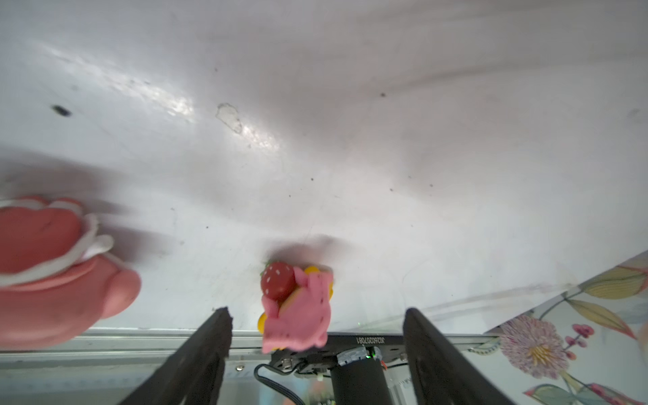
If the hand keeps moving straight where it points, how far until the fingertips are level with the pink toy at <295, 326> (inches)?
About 0.6 inches
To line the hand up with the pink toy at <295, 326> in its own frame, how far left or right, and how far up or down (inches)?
Left: 0.4 inches and down: 1.0 inches
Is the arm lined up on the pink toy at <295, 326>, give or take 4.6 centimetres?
Yes
